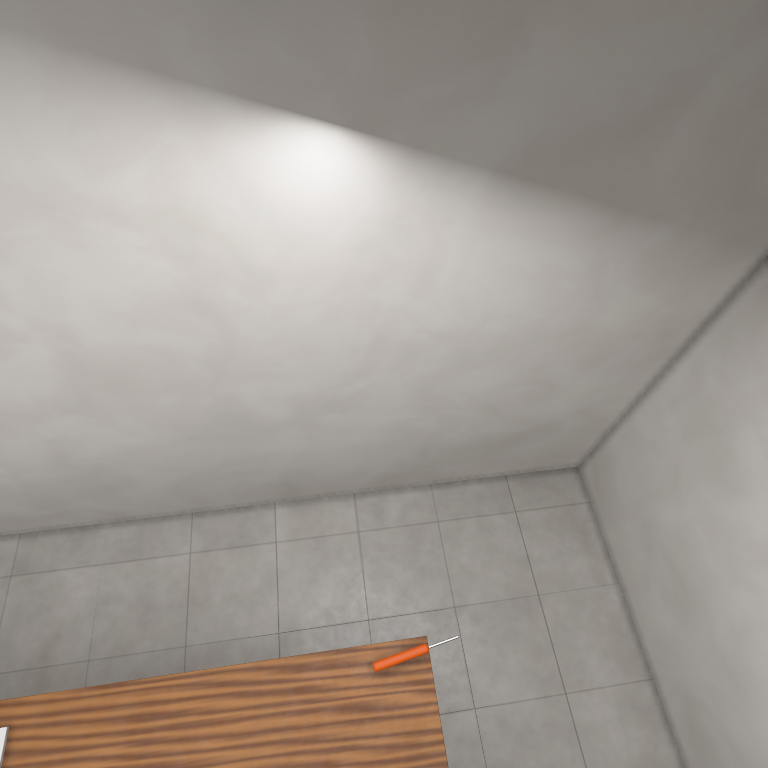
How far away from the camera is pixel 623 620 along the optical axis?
241.8cm

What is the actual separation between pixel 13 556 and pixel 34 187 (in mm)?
2141

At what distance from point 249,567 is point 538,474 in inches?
60.16

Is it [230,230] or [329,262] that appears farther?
[329,262]

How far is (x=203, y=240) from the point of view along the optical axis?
1.182 meters

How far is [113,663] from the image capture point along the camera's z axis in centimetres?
224.4

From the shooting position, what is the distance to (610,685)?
2277 mm

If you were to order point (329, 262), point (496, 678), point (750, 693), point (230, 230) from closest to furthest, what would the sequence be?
point (230, 230) → point (329, 262) → point (750, 693) → point (496, 678)

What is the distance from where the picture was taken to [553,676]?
2.287 metres

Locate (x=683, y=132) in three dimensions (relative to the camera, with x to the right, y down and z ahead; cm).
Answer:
(63.5, -53.3, 111.6)

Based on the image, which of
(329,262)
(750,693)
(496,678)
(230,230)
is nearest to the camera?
(230,230)

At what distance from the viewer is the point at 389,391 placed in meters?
1.865

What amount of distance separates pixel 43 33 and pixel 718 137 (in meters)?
1.287

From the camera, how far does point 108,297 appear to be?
1.290m

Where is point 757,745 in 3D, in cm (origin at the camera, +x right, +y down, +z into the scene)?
(122.5, 118.6, 172.9)

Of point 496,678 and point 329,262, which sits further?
point 496,678

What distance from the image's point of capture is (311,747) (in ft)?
4.875

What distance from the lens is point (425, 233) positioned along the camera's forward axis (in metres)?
1.257

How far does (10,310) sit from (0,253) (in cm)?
19.6

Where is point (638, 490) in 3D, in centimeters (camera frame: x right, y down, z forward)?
(109.6, 45.8, 226.8)

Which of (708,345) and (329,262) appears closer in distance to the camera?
(329,262)

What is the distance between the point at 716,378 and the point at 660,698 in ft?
4.780

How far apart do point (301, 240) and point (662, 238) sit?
941 millimetres
